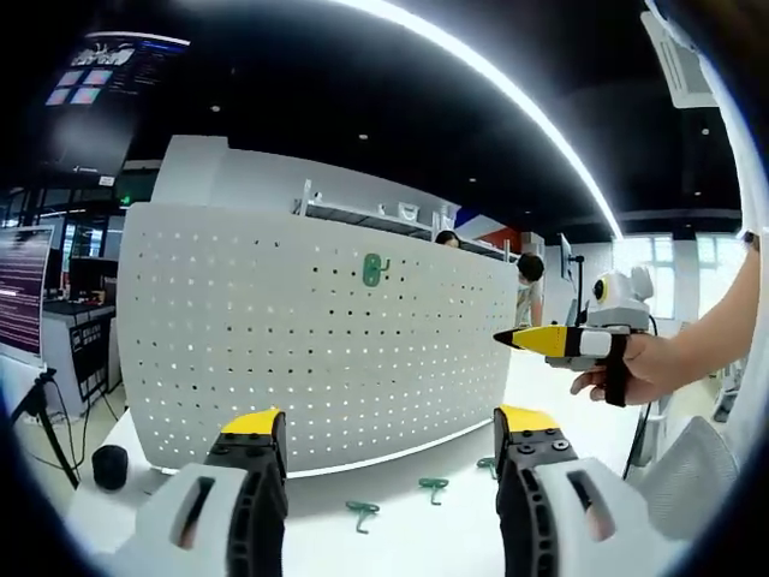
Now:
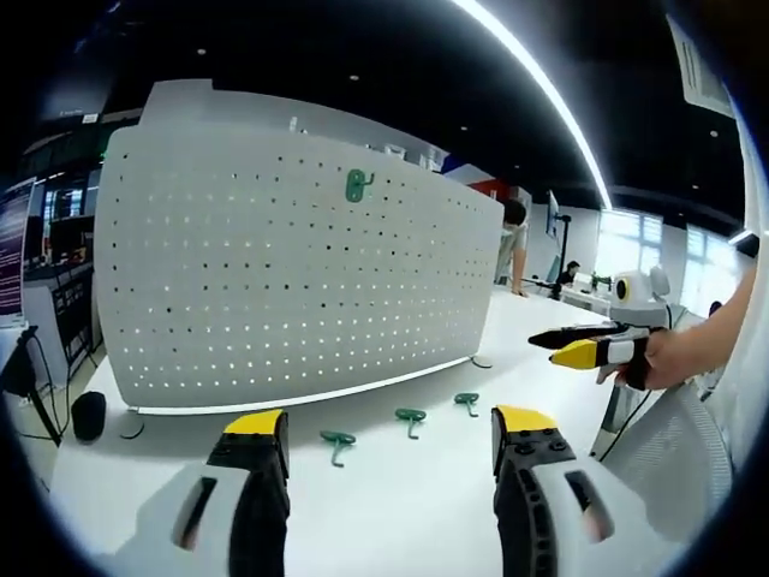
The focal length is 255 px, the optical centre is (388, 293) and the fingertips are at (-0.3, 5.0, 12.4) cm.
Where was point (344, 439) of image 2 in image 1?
[368, 508]
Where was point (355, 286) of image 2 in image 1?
[376, 366]
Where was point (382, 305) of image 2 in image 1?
[403, 382]
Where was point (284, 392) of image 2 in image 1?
[307, 463]
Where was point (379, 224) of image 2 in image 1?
[396, 305]
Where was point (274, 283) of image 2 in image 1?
[297, 367]
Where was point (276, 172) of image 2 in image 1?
[295, 260]
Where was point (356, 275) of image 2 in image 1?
[376, 356]
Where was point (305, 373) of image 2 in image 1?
[330, 447]
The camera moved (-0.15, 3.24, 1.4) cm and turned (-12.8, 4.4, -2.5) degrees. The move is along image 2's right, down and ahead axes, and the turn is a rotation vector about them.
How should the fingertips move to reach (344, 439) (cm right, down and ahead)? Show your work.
In image 1: (368, 508)
Lens distortion: too large to triangulate
Depth by eye ≈ 27.6 cm
Right of the camera ≈ -5.4 cm
Down from the camera ≈ 18.2 cm
From the fingertips = (right, down, depth) - fingertips = (-5.4, 18.2, 27.6) - (-0.3, 5.0, 12.4) = (-5.1, 13.2, 15.2) cm
If I closed now, would that point be between the fingertips? no
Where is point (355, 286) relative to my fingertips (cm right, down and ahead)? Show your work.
In image 1: (376, 366)
Lens distortion: too large to triangulate
Depth by eye ≈ 35.2 cm
Right of the camera = (x - centre x) × depth / focal length = (355 - 388) × 35.2 / 255 = -4.6 cm
Down from the camera = (y - centre y) × depth / focal length = (286 - 293) × 35.2 / 255 = -1.0 cm
From the fingertips = (right, down, depth) - fingertips = (-4.6, -1.0, 35.2) - (-0.3, 5.0, 12.4) = (-4.3, -6.0, 22.8) cm
If I closed now, would that point be between the fingertips? no
